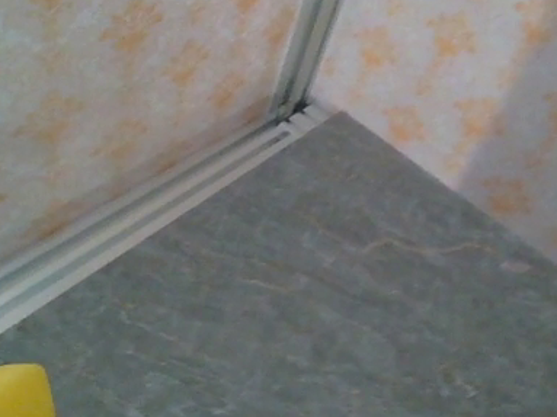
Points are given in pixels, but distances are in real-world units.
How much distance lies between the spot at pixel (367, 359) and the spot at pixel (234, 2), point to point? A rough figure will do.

35cm

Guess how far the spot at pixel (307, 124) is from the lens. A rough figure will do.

69cm

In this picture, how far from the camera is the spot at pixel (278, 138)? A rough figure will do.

67cm

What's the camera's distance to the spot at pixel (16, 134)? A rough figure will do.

43cm

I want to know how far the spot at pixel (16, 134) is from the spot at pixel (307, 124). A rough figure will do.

35cm

